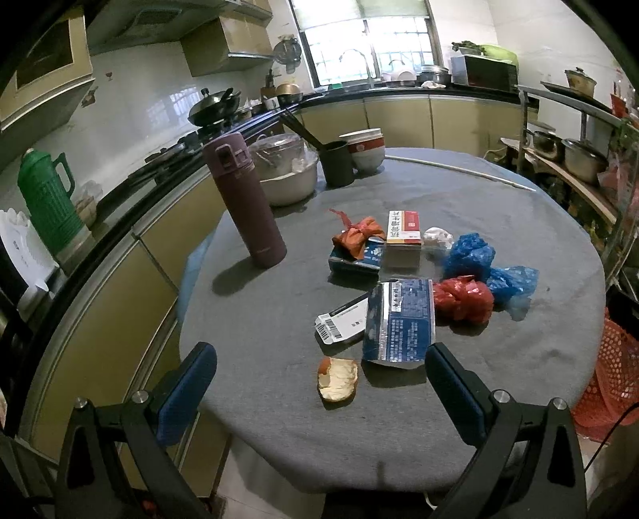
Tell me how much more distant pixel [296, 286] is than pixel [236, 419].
The depth of pixel [296, 286] minus the depth of pixel [236, 419] comes out to 13.2 cm.
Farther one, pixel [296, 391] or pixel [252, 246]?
As for pixel [296, 391] and pixel [252, 246], the farther away is pixel [252, 246].
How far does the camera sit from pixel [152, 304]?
Pixel [152, 304] sits 47.7 cm from the camera.
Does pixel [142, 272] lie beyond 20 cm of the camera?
Yes.
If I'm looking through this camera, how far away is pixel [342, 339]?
From the lens, pixel [342, 339] is about 26.3 cm away.
